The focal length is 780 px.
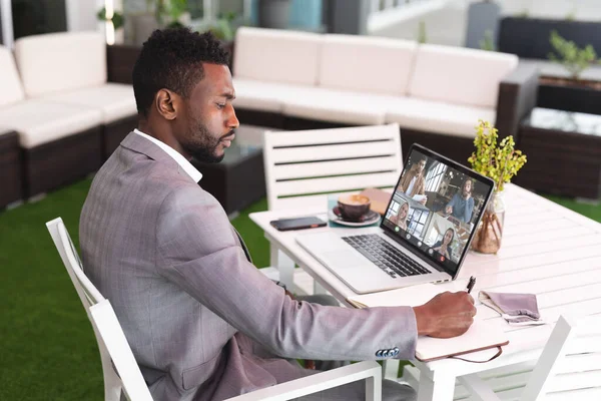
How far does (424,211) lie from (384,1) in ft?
32.0

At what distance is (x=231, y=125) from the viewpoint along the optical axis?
1.69 m

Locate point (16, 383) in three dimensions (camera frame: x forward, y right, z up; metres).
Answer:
(2.75, -1.00, -0.64)

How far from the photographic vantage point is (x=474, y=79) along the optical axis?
5.34 metres

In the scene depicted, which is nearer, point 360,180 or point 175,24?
point 360,180

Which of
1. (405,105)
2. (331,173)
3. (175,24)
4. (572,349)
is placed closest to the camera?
(572,349)

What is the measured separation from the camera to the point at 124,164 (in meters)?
1.63

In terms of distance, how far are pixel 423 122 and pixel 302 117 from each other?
2.87 ft

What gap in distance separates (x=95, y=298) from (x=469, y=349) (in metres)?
0.73

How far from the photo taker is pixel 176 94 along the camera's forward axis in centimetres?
161

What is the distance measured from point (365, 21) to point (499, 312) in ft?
24.6

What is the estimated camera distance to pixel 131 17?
22.9 feet

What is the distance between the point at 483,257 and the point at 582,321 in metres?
0.74

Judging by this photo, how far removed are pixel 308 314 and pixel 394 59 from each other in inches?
173

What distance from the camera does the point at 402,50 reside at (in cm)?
565

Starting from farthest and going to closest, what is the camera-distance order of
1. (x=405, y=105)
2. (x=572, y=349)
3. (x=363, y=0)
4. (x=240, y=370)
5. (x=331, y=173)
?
(x=363, y=0)
(x=405, y=105)
(x=331, y=173)
(x=240, y=370)
(x=572, y=349)

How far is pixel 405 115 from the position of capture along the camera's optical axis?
511 cm

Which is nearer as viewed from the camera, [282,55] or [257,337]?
[257,337]

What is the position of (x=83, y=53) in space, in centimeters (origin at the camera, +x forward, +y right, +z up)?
(569, -158, 107)

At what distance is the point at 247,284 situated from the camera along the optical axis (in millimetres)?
1465

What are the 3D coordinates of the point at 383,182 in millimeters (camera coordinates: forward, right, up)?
(2867, 303, 64)

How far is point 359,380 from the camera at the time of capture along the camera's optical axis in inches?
68.9

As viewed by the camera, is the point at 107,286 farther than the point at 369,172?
No
